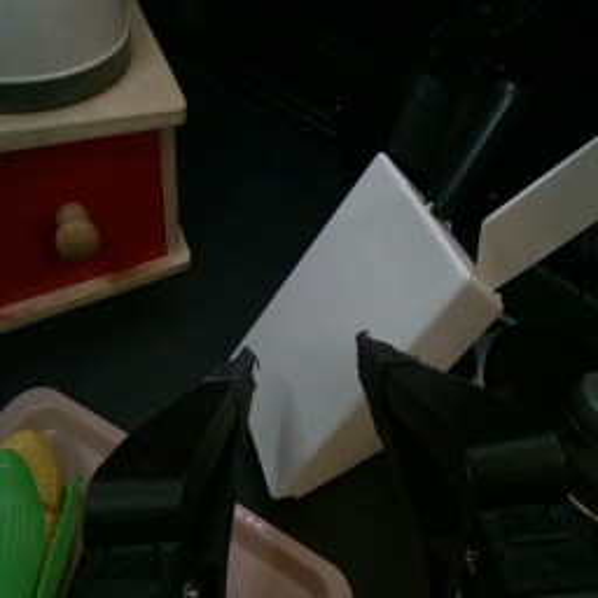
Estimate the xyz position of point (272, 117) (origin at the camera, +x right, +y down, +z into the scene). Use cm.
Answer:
(-3.3, -16.2, 42.9)

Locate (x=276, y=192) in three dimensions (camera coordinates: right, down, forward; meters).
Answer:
(-0.023, -0.082, 0.366)

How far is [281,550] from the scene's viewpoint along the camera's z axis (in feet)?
0.670

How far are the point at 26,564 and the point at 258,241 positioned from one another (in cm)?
22.8

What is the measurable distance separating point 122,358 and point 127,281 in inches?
1.82

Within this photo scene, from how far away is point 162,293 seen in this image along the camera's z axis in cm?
28.2

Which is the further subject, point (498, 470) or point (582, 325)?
point (582, 325)

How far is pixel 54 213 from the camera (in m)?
0.222

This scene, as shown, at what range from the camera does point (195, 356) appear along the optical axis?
0.860 feet

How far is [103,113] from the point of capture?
0.669ft

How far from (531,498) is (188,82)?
0.457 metres

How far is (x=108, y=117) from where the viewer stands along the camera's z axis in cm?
20.4

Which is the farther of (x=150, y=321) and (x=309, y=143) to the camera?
(x=309, y=143)

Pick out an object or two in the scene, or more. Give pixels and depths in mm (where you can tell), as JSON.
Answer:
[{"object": "red drawer box", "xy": [82, 199], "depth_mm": 226}, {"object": "white wedge-shaped holder", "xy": [374, 283]}]

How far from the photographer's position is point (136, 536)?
69 millimetres

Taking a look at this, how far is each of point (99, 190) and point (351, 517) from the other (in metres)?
0.222

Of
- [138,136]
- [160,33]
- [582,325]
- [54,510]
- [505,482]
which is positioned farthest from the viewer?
[160,33]

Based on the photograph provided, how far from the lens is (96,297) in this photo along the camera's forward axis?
0.264m
